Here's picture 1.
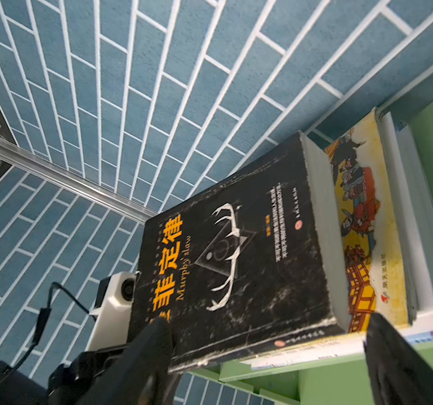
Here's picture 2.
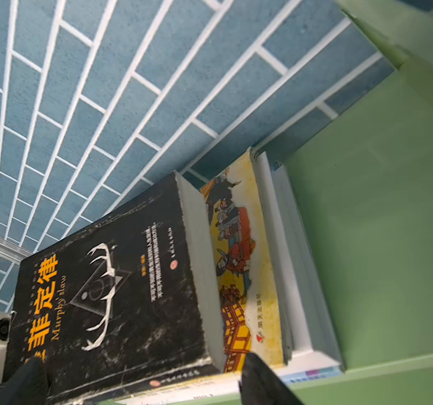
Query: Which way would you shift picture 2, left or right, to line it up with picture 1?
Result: right
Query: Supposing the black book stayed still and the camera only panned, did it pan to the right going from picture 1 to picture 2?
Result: yes
